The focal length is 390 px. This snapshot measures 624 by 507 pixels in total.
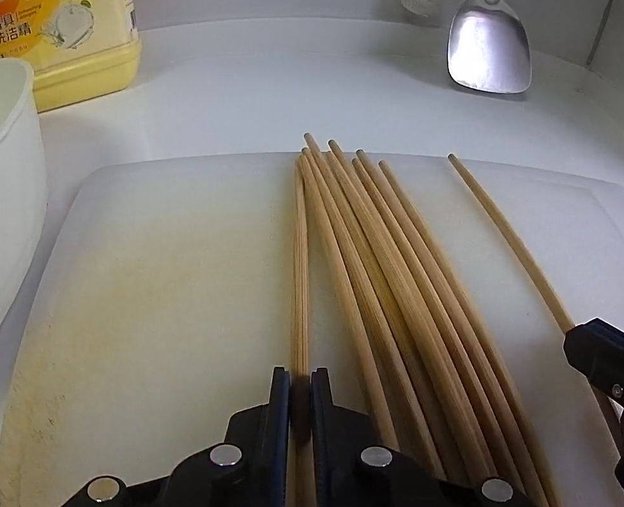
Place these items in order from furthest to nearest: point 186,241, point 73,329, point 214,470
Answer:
point 186,241 > point 73,329 > point 214,470

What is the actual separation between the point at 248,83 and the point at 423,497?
0.319m

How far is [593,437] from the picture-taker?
11.4 centimetres

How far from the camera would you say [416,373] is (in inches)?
5.04

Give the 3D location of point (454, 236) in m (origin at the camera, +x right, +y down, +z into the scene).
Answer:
(0.069, -0.009, 0.182)

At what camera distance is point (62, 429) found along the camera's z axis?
0.110 metres

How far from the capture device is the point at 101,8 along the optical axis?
0.763 feet

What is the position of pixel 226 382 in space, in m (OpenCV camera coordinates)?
(-0.030, 0.044, 0.129)

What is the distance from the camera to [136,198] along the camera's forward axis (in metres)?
0.188

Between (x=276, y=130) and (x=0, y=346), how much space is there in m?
0.210

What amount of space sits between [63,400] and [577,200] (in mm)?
304

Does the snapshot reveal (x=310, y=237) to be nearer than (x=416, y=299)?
No

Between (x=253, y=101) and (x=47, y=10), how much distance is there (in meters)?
0.191

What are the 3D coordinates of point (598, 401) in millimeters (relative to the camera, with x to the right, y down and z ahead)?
(122, 60, 124)

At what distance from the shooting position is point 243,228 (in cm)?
17.8

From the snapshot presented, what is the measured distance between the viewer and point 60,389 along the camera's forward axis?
0.391 ft

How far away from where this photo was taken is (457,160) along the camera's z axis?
0.722 ft

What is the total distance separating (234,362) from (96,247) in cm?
9.1

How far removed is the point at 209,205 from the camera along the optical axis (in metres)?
0.186

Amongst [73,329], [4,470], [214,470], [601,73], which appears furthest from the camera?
[601,73]

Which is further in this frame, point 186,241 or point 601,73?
point 601,73

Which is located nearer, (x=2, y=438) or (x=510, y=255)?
(x=2, y=438)

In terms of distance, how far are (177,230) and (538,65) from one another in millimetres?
466
